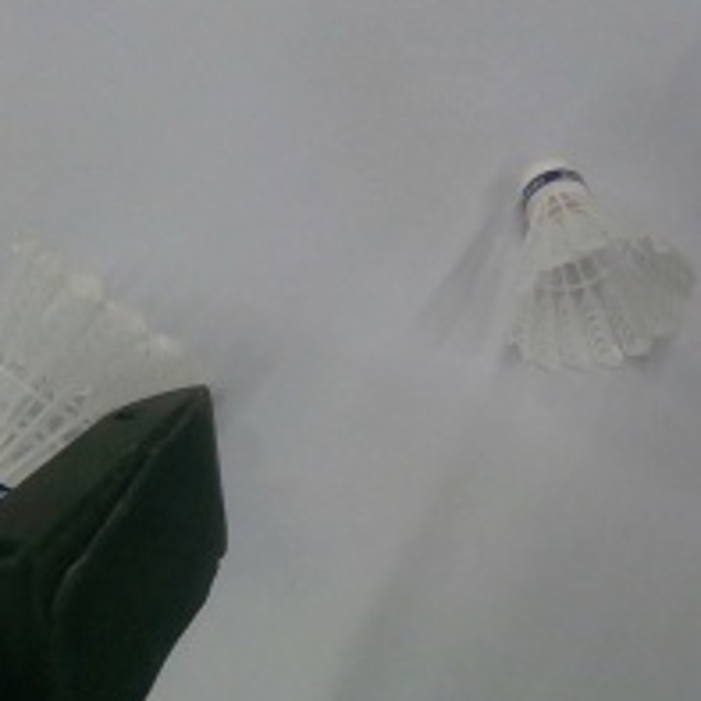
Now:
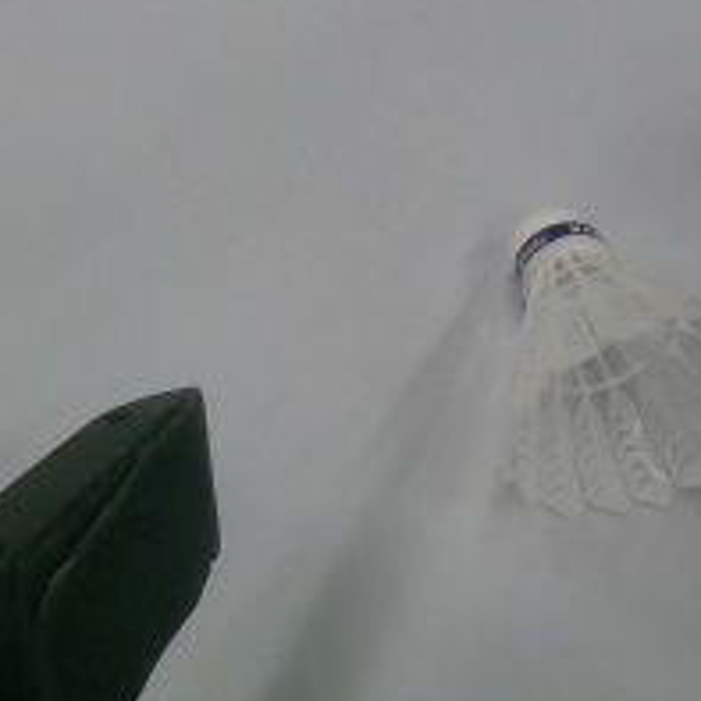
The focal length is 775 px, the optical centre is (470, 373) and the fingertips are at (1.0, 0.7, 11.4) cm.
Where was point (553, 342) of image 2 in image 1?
[544, 252]
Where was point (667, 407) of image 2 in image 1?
[621, 301]
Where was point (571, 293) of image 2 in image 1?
[558, 220]
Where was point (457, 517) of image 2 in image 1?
[477, 367]
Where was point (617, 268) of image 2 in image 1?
[590, 204]
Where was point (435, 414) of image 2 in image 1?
[464, 298]
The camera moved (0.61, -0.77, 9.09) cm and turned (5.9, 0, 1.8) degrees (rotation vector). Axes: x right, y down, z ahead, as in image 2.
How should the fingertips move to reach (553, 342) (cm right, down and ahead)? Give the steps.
Match in image 1: (544, 252)
Lens distortion: small, but the shift is too small to rely on once the turn is undone
Depth by eye ~ 19.4 cm
Right of the camera = (x - centre x) * depth / focal length = (553 - 470) * 19.4 / 775 = 2.1 cm
Down from the camera = (y - centre y) * depth / focal length = (342 - 373) * 19.4 / 775 = -0.8 cm
Offset = (right, down, depth) - fingertips = (2.1, -0.8, 19.4) - (1.0, 0.7, 11.4) = (1.1, -1.5, 8.0) cm
Is that point where the fingertips would close? no
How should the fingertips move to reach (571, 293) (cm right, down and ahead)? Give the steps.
Match in image 1: (558, 220)
Lens distortion: small, but the shift is too small to rely on once the turn is undone
Depth by eye ~ 19.3 cm
Right of the camera = (x - centre x) * depth / focal length = (571 - 470) * 19.3 / 775 = 2.5 cm
Down from the camera = (y - centre y) * depth / focal length = (293 - 373) * 19.3 / 775 = -2.0 cm
Offset = (right, down, depth) - fingertips = (2.5, -2.0, 19.3) - (1.0, 0.7, 11.4) = (1.5, -2.7, 7.9) cm
Is that point where the fingertips would close? no
